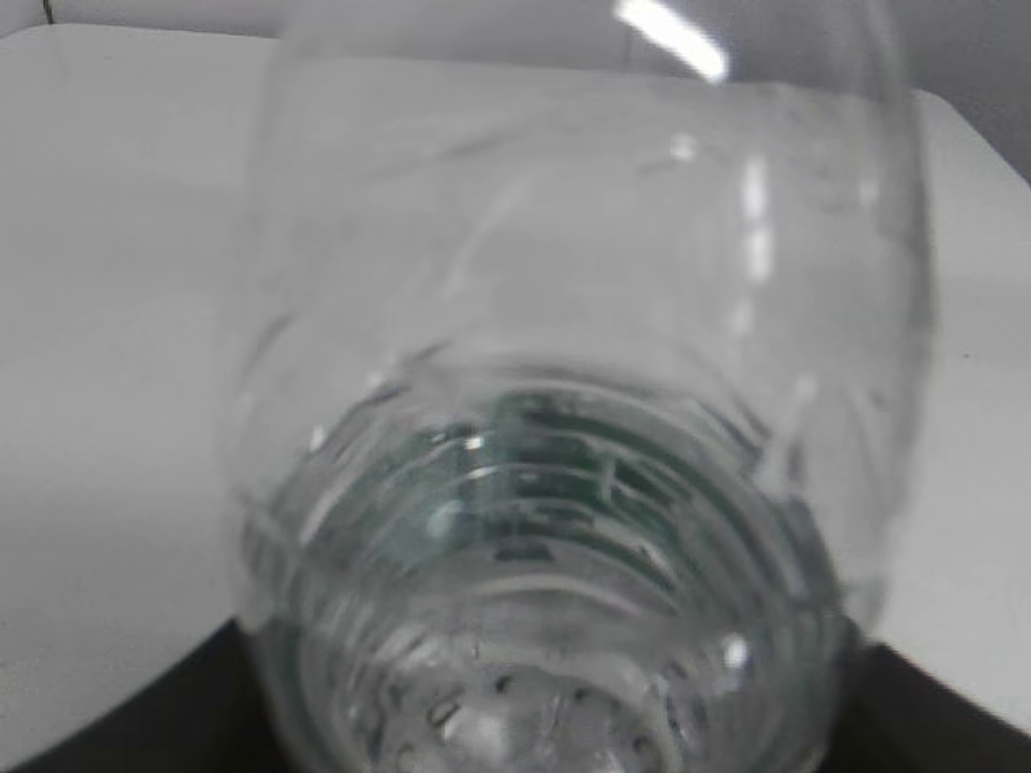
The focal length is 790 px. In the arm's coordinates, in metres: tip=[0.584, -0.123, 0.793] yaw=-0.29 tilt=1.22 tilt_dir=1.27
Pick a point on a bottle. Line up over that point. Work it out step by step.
Bottle: at (580, 322)
Where the gripper would land: (524, 757)
Error right in the picture ≈ 0.021 m
Error up in the picture ≈ 0.154 m
Picture right, in the arm's axes = (cos(yaw), sin(yaw)) = (cos(-0.29), sin(-0.29)) = (0.958, -0.286)
Picture up, in the arm's axes = (-sin(yaw), cos(yaw)) = (0.286, 0.958)
Move = error right × picture right + error up × picture up = 0.021 × (0.958, -0.286) + 0.154 × (0.286, 0.958) = (0.064, 0.142) m
Target = tip + move = (0.584, -0.123) + (0.064, 0.142) = (0.648, 0.019) m
Length of the move = √(0.064² + 0.142²) = 0.156 m
Lined up before moving (within 0.02 m)? 0.156 ≥ 0.02, so no
